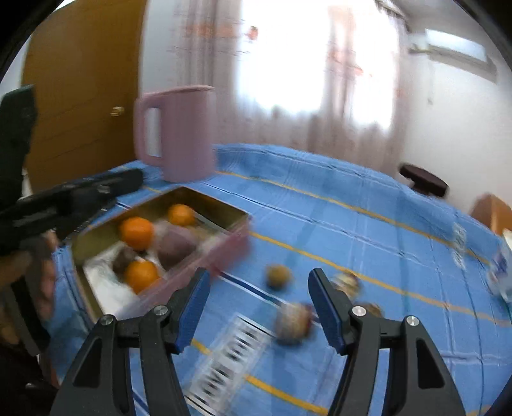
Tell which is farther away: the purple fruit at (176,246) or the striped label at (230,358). purple fruit
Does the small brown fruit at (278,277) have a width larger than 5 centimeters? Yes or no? No.
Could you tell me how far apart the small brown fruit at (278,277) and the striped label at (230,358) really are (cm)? 9.3
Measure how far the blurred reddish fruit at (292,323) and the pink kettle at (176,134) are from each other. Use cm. 39.8
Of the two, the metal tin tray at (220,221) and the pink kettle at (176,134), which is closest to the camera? metal tin tray
